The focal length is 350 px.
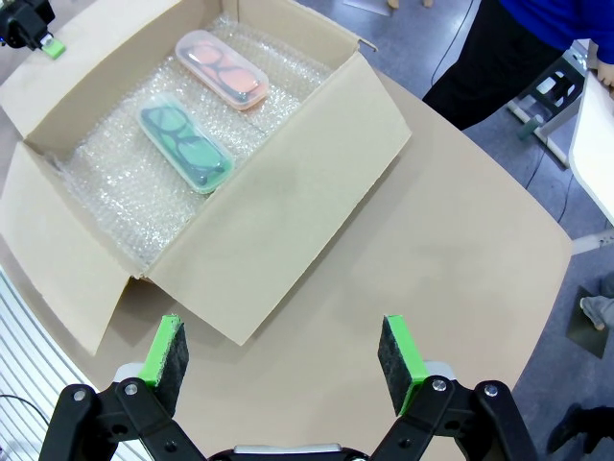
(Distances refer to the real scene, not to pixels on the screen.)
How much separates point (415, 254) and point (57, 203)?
42.1 centimetres

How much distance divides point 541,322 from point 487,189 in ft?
0.71

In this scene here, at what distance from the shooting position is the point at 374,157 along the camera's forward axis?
40.4 centimetres

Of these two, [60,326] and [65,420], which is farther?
[60,326]

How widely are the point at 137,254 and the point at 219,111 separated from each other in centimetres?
21.2

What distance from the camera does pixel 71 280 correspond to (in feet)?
0.97

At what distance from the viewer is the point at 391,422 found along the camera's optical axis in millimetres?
374

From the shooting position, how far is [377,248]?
0.42 metres

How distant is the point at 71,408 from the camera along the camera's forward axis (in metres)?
0.08

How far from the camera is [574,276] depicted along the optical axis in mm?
1431

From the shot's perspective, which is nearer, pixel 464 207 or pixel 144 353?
pixel 144 353

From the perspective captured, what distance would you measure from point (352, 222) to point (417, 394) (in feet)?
1.11

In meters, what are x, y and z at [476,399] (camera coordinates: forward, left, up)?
(0.094, -0.054, -0.052)

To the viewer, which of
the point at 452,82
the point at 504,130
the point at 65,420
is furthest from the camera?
the point at 504,130

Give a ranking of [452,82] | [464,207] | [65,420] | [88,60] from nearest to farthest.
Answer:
[65,420]
[88,60]
[464,207]
[452,82]

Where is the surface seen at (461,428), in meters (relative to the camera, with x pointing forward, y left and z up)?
(0.095, -0.051, -0.064)

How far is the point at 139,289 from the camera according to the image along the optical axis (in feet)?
1.25

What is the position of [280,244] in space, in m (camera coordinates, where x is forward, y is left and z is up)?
(0.356, 0.028, -0.008)

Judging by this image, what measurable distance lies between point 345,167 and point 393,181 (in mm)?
96

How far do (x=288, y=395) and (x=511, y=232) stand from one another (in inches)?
15.14

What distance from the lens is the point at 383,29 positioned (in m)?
1.67

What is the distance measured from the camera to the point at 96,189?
0.39 metres
